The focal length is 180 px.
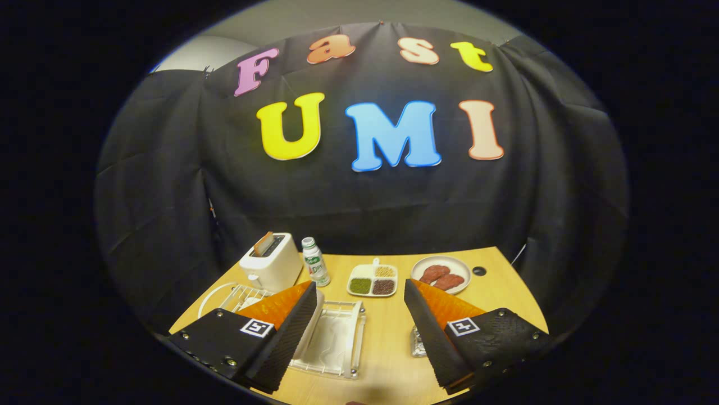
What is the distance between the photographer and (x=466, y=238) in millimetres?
740

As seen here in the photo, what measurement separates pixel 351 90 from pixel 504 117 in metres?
0.65

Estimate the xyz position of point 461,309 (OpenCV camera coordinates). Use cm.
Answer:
(5.9, 7.0, 8.5)

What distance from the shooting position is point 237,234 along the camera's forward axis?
809 mm

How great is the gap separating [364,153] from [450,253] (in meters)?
0.56

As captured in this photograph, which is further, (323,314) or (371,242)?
(371,242)

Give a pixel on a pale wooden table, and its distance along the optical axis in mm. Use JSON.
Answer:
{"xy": [387, 338], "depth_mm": 341}

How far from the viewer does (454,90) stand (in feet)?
1.67

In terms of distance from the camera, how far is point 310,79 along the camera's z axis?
20.82 inches

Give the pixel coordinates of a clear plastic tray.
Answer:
(331, 341)

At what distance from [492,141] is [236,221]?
1.26m

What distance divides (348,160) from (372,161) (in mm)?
88

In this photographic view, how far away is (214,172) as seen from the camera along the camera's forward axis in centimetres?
67.8

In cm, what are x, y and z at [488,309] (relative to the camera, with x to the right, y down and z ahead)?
(34.9, 32.1, 35.2)

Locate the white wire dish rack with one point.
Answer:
(239, 296)

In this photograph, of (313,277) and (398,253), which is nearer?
(313,277)

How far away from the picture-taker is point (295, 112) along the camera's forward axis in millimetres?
588

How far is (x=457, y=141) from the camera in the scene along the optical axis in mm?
595

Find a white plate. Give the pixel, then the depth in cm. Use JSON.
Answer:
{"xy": [456, 269], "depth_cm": 55.2}

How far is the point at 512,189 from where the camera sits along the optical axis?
622 mm

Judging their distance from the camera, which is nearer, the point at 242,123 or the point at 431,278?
the point at 431,278
